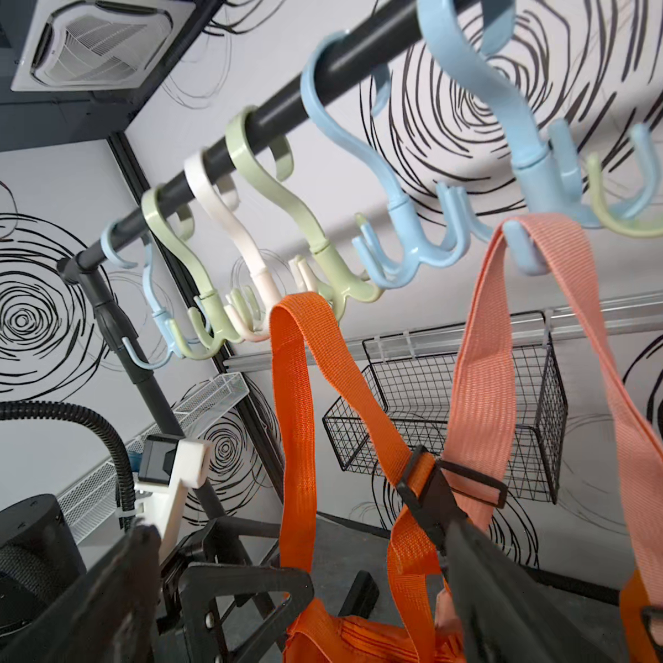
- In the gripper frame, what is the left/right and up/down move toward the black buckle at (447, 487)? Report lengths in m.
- right by 0.089 meters and down by 0.102 meters
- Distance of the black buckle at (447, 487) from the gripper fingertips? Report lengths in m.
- roughly 0.173 meters
